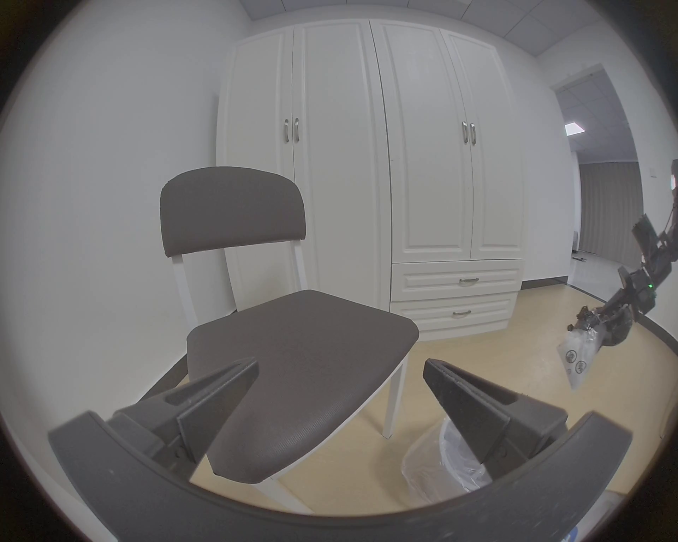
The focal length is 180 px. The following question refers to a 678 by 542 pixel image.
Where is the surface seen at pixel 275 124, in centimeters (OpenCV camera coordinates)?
(-27.4, -64.5, 63.9)

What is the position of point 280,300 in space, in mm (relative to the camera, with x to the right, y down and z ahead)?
(-156, 77, 478)

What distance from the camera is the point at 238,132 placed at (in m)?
0.65

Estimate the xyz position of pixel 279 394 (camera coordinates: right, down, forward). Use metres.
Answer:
(-0.072, 0.151, 0.194)

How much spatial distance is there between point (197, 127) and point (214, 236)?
97.4 centimetres

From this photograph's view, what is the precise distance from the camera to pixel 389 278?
81.1cm

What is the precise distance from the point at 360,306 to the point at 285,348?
20.4 cm

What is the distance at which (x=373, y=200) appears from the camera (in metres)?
0.72

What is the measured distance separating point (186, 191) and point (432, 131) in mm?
908

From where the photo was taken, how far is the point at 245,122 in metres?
0.64

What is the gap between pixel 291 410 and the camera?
17.3cm

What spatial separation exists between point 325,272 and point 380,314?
0.47 metres

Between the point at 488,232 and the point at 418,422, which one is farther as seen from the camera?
the point at 488,232

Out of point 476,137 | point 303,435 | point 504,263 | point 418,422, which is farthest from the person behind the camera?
point 504,263

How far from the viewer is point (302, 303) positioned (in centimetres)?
45.3

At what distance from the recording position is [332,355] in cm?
26.8

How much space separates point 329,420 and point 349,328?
0.18m

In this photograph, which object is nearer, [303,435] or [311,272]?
[303,435]

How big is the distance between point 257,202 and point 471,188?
0.87 metres

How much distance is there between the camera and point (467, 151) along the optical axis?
0.62 meters

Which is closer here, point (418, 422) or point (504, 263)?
point (418, 422)

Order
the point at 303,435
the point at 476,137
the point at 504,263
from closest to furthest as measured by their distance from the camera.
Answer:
the point at 303,435 < the point at 476,137 < the point at 504,263

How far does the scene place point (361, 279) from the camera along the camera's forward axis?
821 millimetres
